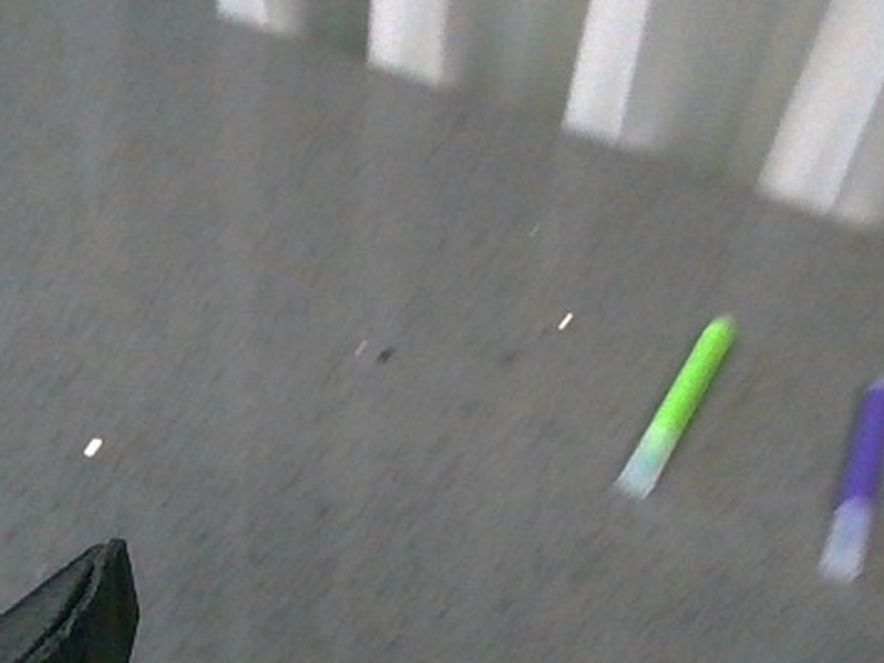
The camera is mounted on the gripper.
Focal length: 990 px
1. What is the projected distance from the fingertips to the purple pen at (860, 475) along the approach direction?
0.310 m
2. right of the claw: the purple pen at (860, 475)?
Yes
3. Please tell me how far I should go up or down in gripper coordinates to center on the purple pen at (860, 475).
0.211 m down
